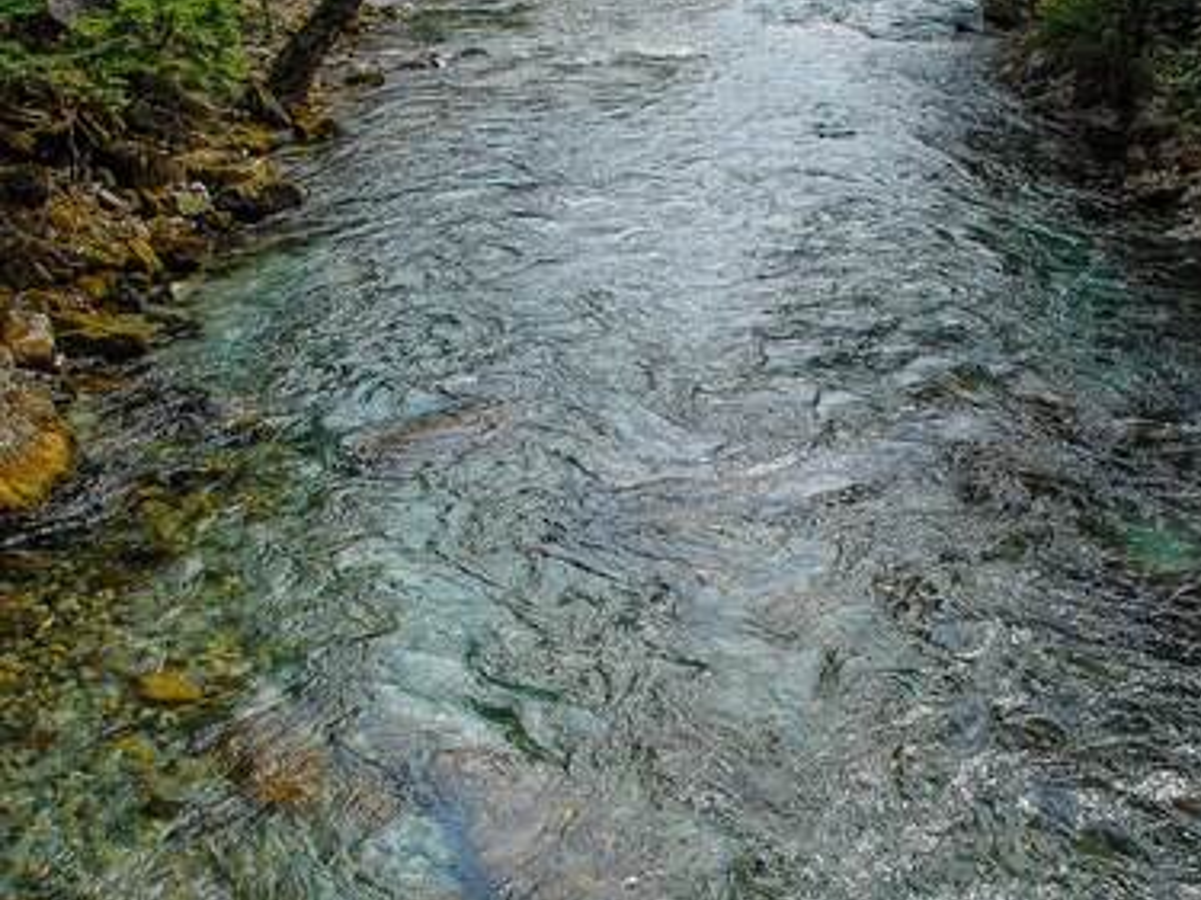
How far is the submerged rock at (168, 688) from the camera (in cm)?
476.2
